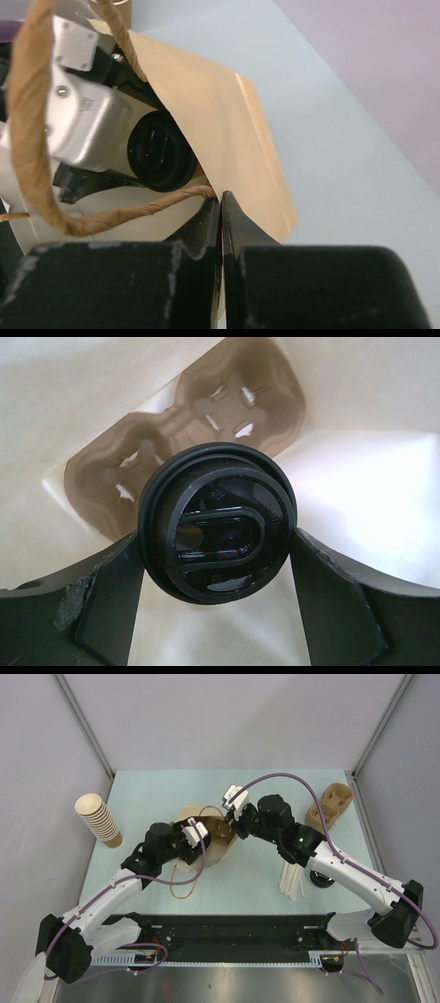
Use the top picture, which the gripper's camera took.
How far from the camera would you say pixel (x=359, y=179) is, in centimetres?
approx. 52.7 centimetres

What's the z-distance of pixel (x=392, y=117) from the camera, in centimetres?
approx. 55.0 centimetres

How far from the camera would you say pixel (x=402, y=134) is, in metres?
approx. 0.547 metres

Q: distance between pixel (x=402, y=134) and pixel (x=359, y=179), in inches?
approx. 5.3 inches

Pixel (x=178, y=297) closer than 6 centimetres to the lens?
yes

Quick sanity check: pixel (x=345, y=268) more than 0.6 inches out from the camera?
yes

